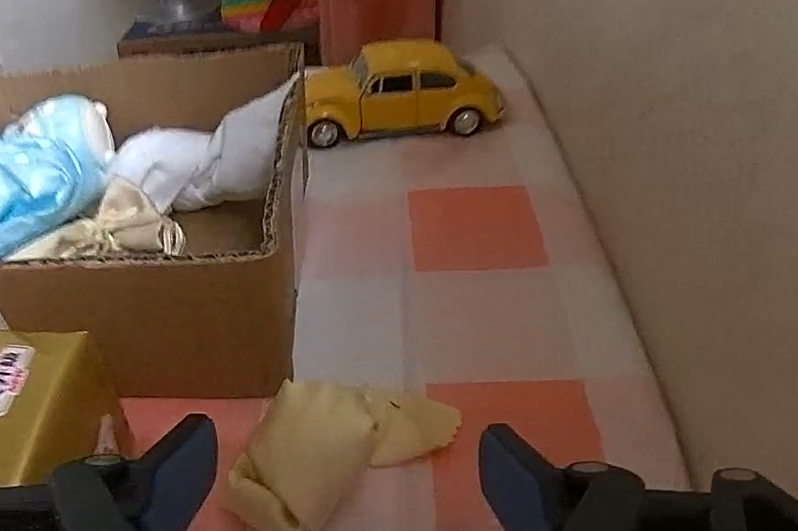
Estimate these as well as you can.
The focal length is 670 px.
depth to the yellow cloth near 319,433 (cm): 17.5
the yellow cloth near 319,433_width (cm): 3.3
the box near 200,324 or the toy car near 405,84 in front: box
